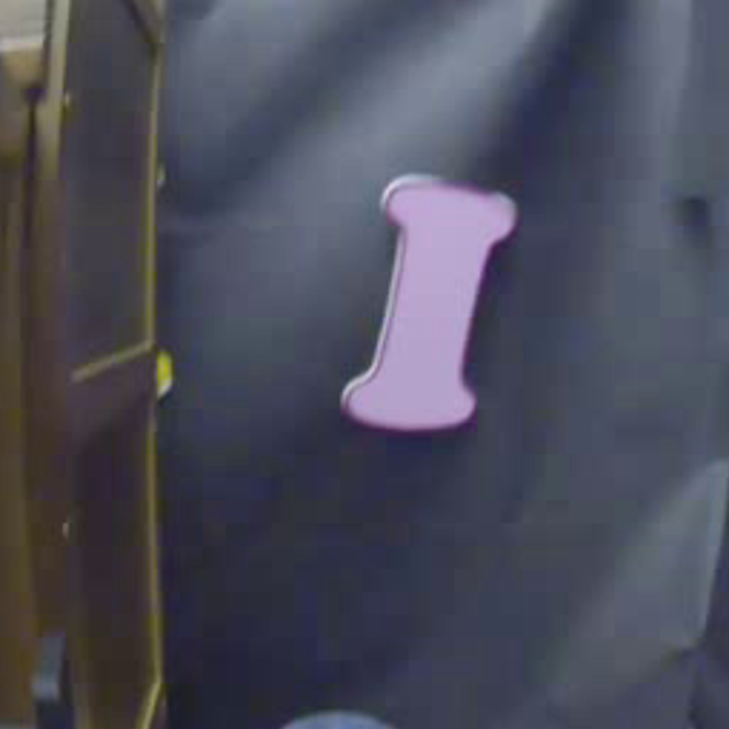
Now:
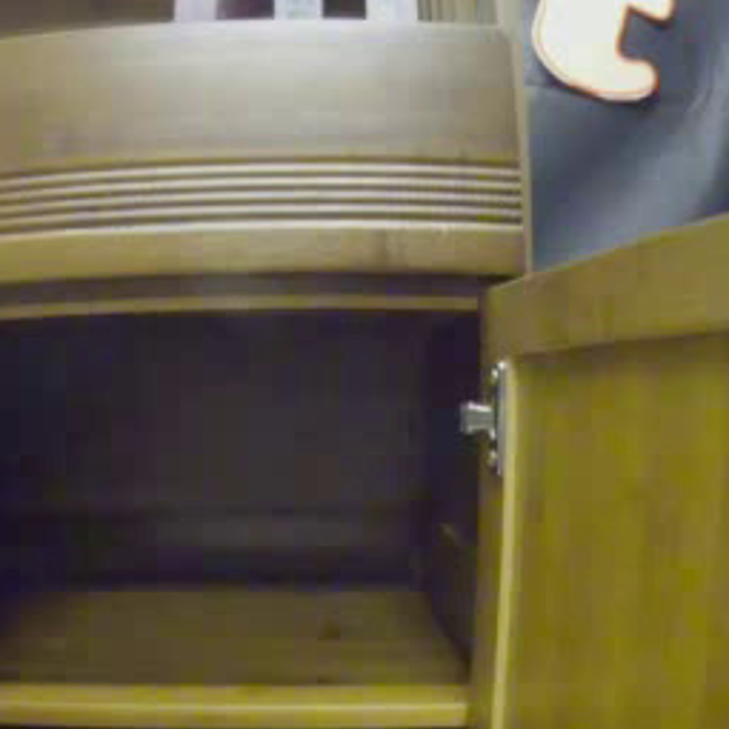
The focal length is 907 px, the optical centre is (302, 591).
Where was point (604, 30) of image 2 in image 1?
out of view
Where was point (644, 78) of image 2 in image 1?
out of view
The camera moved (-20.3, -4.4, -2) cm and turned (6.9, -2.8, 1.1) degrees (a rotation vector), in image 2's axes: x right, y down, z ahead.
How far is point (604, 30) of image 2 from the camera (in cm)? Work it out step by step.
In image 1: out of view, so can't triangulate
Depth ≈ 83.6 cm
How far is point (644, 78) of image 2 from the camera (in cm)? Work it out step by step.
In image 1: out of view, so can't triangulate
Depth ≈ 85.4 cm
